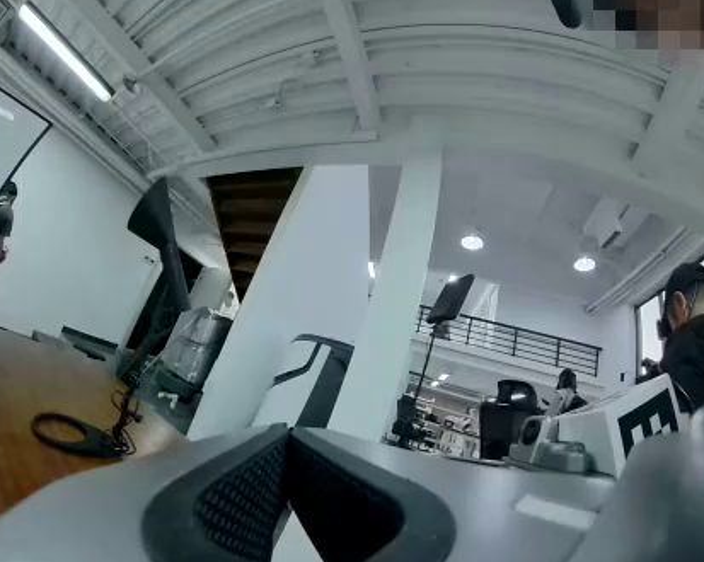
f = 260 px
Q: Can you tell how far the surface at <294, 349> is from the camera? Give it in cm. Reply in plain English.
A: The camera is separated from the surface at <294, 349> by 168.5 cm.
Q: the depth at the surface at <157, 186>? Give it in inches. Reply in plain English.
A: In camera coordinates, the surface at <157, 186> has a depth of 17.7 in.
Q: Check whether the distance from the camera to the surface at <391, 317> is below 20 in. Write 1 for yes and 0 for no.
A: 0
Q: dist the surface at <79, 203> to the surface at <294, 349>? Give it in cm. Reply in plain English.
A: Straight-line distance, the surface at <79, 203> to the surface at <294, 349>: 345.7 cm.
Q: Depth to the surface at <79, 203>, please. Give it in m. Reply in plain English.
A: From the lens, the surface at <79, 203> is about 2.120 m away.
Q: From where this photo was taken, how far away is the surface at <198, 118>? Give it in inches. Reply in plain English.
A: From where the picture was taken, the surface at <198, 118> is about 82.1 in away.
